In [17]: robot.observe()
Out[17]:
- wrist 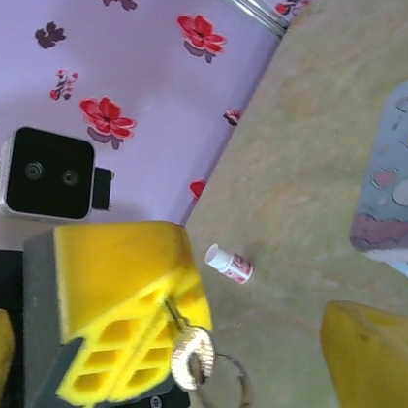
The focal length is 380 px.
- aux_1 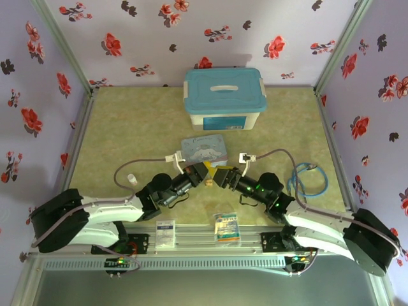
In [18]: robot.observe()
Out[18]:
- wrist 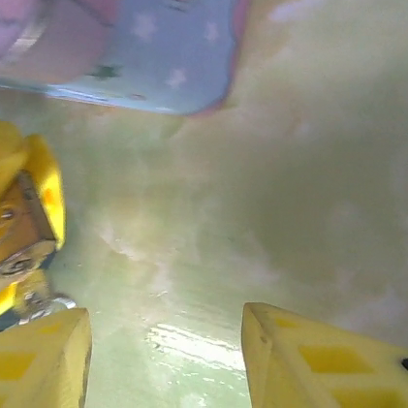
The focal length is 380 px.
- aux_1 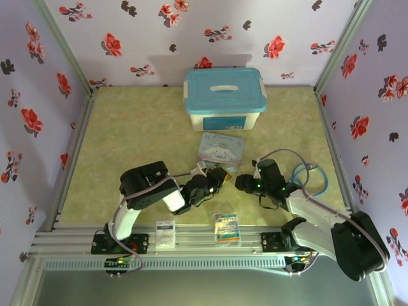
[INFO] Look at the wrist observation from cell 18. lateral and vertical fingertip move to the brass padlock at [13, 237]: left by 4.2 centimetres, up by 1.4 centimetres
